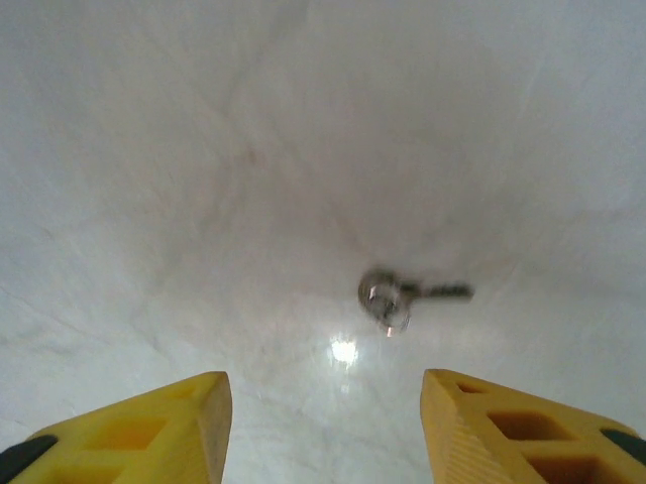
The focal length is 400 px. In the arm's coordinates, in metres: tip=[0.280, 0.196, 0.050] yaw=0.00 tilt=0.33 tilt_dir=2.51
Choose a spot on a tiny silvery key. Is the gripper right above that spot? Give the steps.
Tiny silvery key: at (404, 294)
Spot straight below the gripper: (356, 317)
Offset right in the picture ≈ 0.015 m
Offset up in the picture ≈ 0.009 m
Picture right, in the arm's axes = (cos(yaw), sin(yaw)) = (cos(0.00), sin(0.00)) = (1.000, 0.000)
Picture up, in the arm's axes = (-sin(yaw), cos(yaw)) = (0.000, 1.000)
Move = offset right × picture right + offset up × picture up = 0.015 × (1.000, 0.000) + 0.009 × (0.000, 1.000) = (0.015, 0.009) m
New position = tip + move = (0.280, 0.196) + (0.015, 0.009) = (0.295, 0.205) m
Distance to move = √(0.015² + 0.009²) = 0.017 m
Lined up (within 0.02 m)? 0.017 < 0.02, so yes
